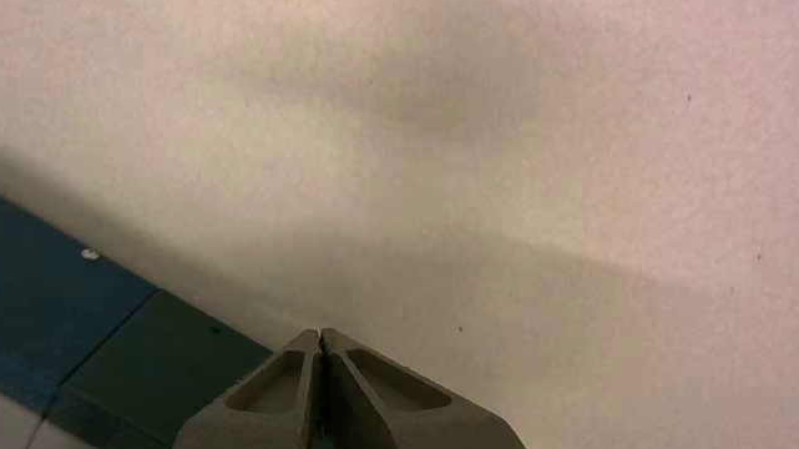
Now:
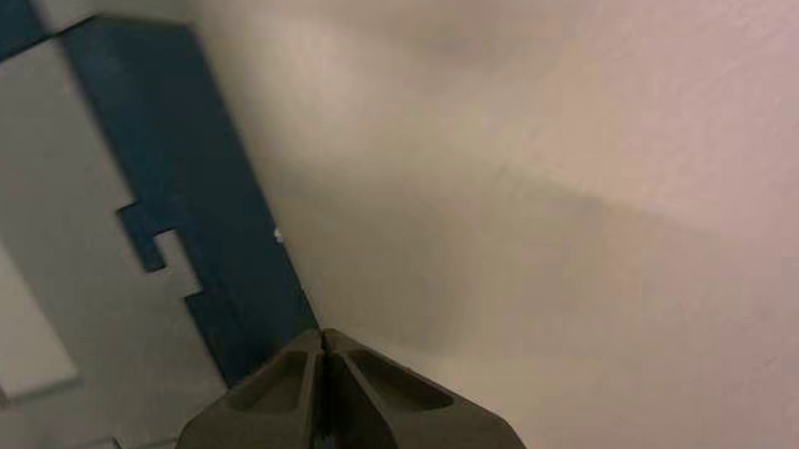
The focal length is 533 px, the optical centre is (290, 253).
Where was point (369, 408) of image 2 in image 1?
on the gripper
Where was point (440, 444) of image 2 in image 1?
on the gripper
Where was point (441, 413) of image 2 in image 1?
on the gripper
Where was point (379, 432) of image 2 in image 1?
on the gripper
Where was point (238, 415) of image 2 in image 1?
on the gripper
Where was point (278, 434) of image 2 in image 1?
on the gripper
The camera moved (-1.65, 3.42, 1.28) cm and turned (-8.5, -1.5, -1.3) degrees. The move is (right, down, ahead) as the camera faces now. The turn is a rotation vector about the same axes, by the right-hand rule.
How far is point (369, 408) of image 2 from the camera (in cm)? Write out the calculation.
In image 1: it moves with the camera, so can't triangulate
Depth ≈ 9.0 cm
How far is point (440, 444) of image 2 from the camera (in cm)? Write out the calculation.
In image 1: it moves with the camera, so can't triangulate
Depth ≈ 7.7 cm
